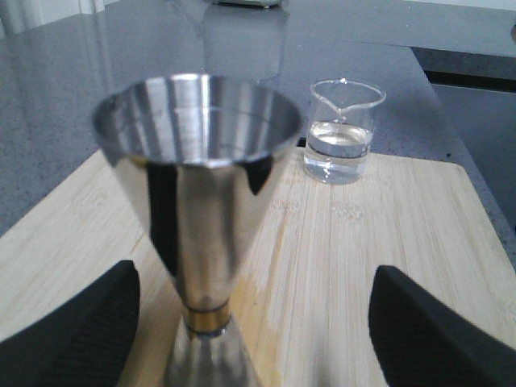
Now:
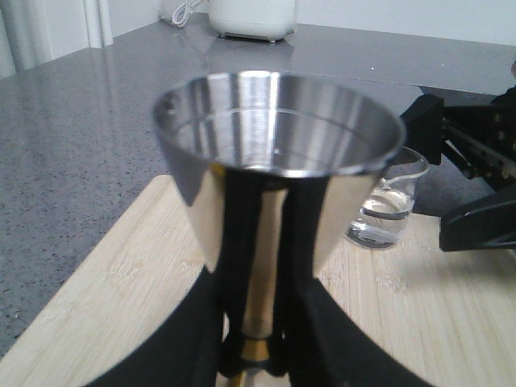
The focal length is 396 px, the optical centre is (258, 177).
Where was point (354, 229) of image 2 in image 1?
[316, 167]
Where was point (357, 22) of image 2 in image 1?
out of view
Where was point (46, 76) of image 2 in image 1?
[34, 39]
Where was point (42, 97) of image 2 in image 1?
[29, 59]
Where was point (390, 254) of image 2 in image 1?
[350, 188]
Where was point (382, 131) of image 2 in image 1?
moved
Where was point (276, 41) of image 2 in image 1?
[270, 7]
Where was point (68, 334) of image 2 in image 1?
[28, 250]
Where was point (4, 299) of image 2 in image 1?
out of view
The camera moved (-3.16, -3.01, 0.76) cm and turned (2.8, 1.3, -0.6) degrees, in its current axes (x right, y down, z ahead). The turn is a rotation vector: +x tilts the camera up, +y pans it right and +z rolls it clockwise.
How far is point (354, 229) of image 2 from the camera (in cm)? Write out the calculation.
Same point in image 1: (316, 167)
Lens distortion: small
With the camera's turn undone = (316, 167) rotated by (-2.8, -1.3, 0.6) degrees = (307, 187)
Shift in x = 307 - 354 = -47 px
Pixels from centre = 307 - 258 = 49 px
Depth = (focal length * move right - pixels from centre * move ahead) / shift = (396 * (-3.16) - 49 * 0.76) / (-47) = (-1251.36 - 37.24) / (-47) = -1288.6 / (-47) = 27.4 cm
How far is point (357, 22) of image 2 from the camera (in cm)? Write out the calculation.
Same point in image 1: out of view, so can't triangulate
Depth by eye: about 117.2 cm
